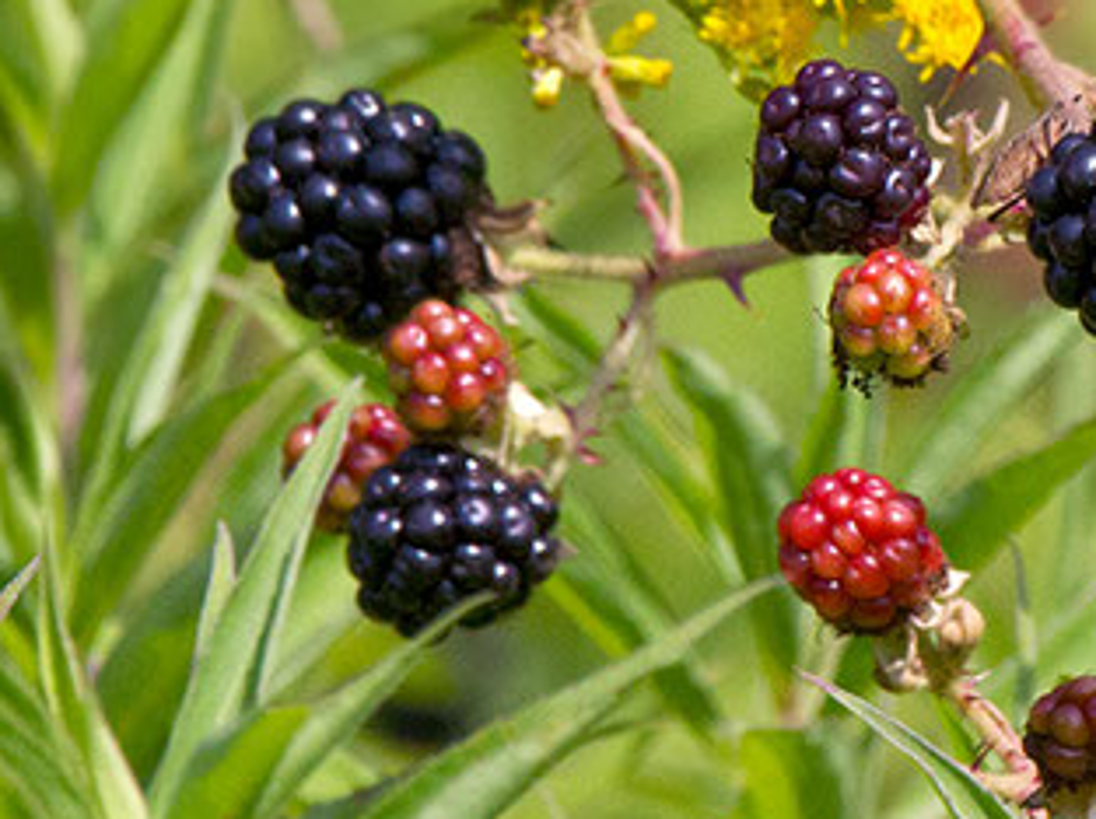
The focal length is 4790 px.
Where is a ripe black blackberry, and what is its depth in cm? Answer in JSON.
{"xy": [358, 208], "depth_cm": 36.0}
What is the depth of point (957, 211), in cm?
35.5
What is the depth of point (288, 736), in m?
0.321
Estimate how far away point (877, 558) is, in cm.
34.1
